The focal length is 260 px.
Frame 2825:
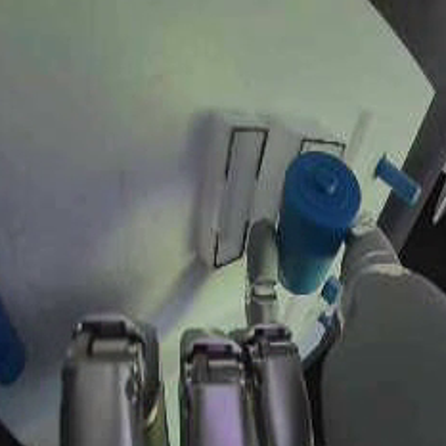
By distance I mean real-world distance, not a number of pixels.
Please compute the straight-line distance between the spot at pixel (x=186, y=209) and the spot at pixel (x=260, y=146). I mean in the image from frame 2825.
38 mm

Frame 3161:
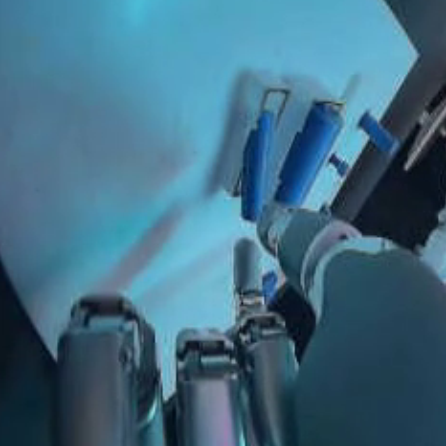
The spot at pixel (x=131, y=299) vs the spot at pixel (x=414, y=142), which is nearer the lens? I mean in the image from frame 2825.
the spot at pixel (x=131, y=299)

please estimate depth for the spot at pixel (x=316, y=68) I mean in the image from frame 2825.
120 mm

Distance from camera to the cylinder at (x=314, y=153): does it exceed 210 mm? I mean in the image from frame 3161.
nope

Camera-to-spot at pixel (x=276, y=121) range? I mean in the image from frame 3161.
137 mm

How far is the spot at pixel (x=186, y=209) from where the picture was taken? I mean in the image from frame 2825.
116 mm

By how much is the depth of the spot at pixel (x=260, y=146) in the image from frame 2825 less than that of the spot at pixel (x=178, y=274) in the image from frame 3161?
73 mm

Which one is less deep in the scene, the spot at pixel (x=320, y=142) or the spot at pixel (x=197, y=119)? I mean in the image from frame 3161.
the spot at pixel (x=197, y=119)

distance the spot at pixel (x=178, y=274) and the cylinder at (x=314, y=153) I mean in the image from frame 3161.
109 mm

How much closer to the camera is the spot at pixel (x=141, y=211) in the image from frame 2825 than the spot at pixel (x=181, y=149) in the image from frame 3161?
20 mm

